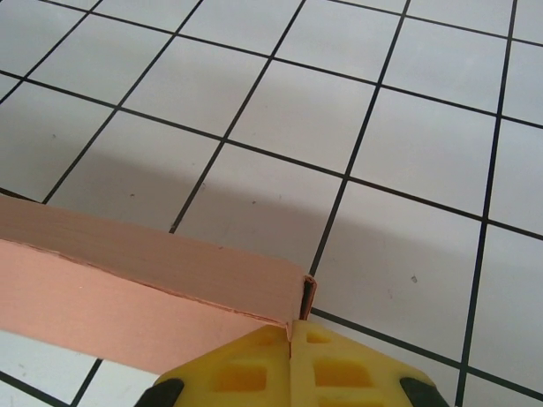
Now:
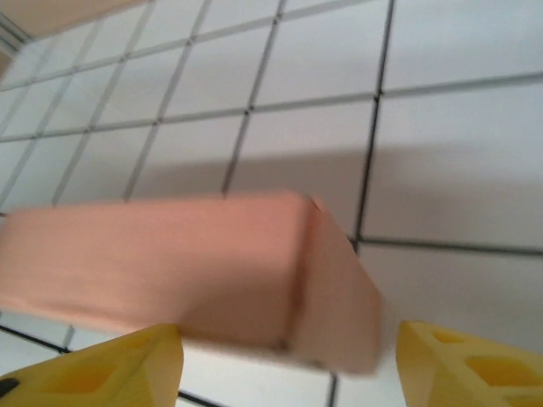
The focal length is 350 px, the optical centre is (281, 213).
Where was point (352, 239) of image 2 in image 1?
[343, 176]
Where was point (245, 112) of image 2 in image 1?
[267, 57]
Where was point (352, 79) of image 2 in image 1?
[362, 65]
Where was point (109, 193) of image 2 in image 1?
[111, 79]
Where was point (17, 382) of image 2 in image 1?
on the gripper
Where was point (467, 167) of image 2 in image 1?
[429, 151]
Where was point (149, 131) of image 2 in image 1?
[165, 38]
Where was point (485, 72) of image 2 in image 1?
[451, 96]
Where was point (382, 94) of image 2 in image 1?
[382, 84]
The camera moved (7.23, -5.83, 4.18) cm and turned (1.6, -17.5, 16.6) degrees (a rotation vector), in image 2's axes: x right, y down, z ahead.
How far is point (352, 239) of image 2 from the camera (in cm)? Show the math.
In image 1: (343, 176)
Lens distortion: small
Corrected for the turn = (343, 176) rotated by (-1.6, 17.5, -16.6) degrees = (448, 148)
Shift in x = 448 - 352 = 96 px
Pixels from centre = 448 - 281 = 167 px
Depth = (focal length * move right - pixels from centre * move ahead) / shift = (350 * 7.23 - 167 * 4.18) / 96 = (2530.5 - 698.06) / 96 = 1832.44 / 96 = 19.1 cm
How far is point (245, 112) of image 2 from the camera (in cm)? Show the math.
In image 1: (267, 57)
Lens distortion: small
Corrected for the turn = (267, 57) rotated by (-1.6, 17.5, -16.6) degrees = (330, 61)
Shift in x = 330 - 245 = 85 px
Pixels from centre = 330 - 281 = 49 px
Depth = (focal length * move right - pixels from centre * move ahead) / shift = (350 * 7.23 - 49 * 4.18) / 85 = (2530.5 - 204.82) / 85 = 2325.68 / 85 = 27.4 cm
